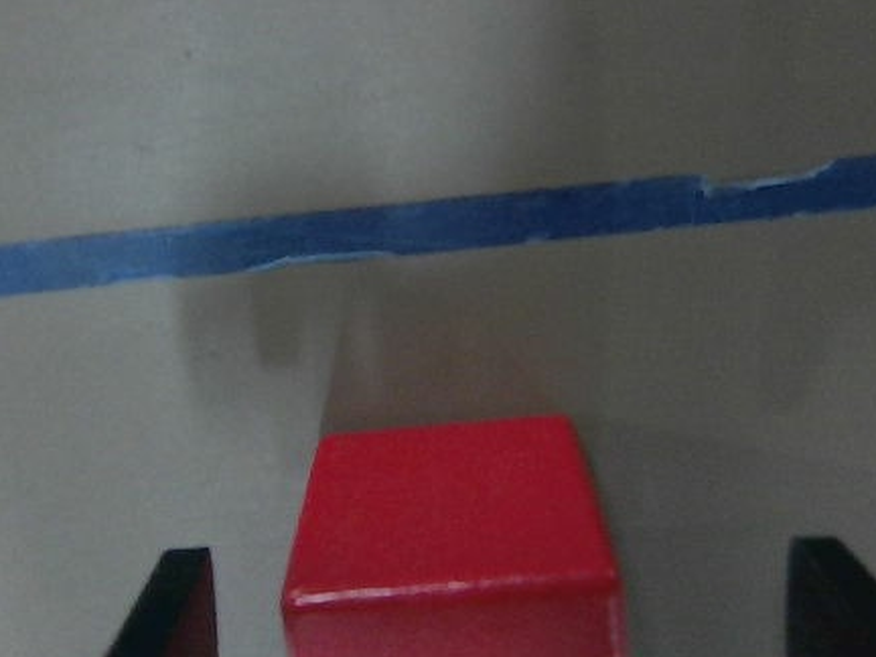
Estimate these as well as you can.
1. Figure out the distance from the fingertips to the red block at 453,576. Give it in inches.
0.8
